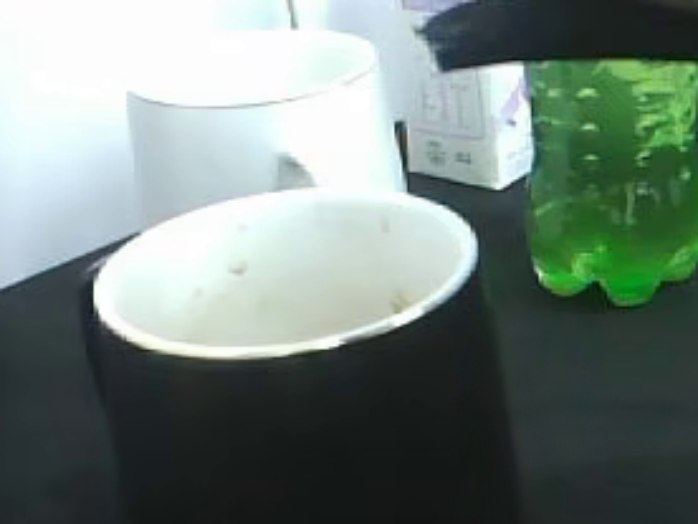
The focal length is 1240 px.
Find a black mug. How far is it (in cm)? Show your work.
Pixel: (304, 464)
Edges: (122, 479), (504, 405)
Apparent span = √((504 - 122)² + (479 - 405)²) = 389 px
Actual span ≈ 7.9 cm
Distance from the camera = focal length · actual span / apparent span = 1240 · 7.9 / 389 = 25.2 cm
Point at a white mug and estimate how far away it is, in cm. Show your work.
Pixel: (261, 117)
Edges: (132, 138), (384, 100)
Apparent span = √((384 - 132)² + (138 - 100)²) = 255 px
Actual span ≈ 7.8 cm
Distance from the camera = focal length · actual span / apparent span = 1240 · 7.8 / 255 = 37.9 cm
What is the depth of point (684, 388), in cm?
35.5
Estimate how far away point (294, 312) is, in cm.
29.9
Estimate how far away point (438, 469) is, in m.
0.244
